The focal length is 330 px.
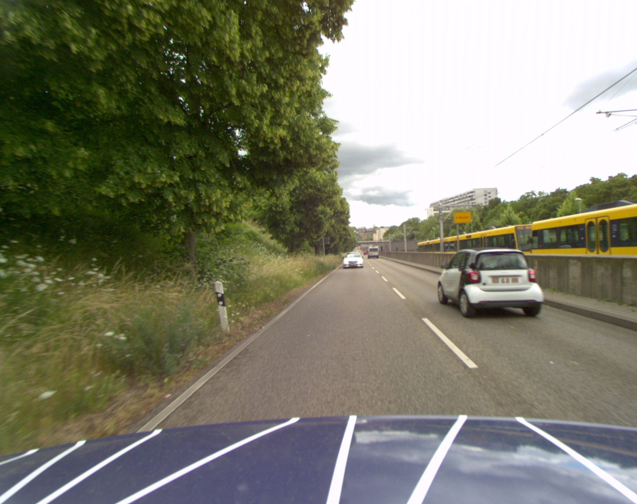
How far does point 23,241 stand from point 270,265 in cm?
834

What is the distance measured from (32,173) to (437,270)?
19698 millimetres

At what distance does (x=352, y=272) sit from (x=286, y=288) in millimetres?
11339

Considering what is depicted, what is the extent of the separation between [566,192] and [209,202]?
276ft

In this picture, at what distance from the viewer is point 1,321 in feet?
15.2

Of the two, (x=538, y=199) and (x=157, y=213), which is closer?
(x=157, y=213)

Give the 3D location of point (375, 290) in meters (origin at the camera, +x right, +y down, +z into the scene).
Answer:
(2.42, 1.59, 13.09)

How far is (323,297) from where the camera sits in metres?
11.8

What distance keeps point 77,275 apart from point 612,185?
2831 inches

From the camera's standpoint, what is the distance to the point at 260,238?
25449mm

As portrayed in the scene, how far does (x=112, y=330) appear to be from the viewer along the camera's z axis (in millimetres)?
4812

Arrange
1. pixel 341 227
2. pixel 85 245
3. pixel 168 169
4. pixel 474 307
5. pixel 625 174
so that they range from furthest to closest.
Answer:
pixel 625 174 → pixel 341 227 → pixel 85 245 → pixel 168 169 → pixel 474 307

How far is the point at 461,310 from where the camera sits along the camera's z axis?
7.12 meters

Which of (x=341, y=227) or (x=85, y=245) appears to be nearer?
(x=85, y=245)

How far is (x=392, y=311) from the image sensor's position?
8.54m

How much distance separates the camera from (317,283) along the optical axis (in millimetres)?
16967

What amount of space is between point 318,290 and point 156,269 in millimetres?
6460

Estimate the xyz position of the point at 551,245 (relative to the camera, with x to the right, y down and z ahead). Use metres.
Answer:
(13.24, -0.33, 17.00)

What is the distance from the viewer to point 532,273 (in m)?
5.29

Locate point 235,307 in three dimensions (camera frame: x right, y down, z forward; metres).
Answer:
(-1.99, 1.38, 8.36)

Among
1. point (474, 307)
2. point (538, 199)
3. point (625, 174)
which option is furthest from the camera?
point (538, 199)

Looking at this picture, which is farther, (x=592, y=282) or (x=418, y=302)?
(x=418, y=302)

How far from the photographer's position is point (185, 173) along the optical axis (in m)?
7.23
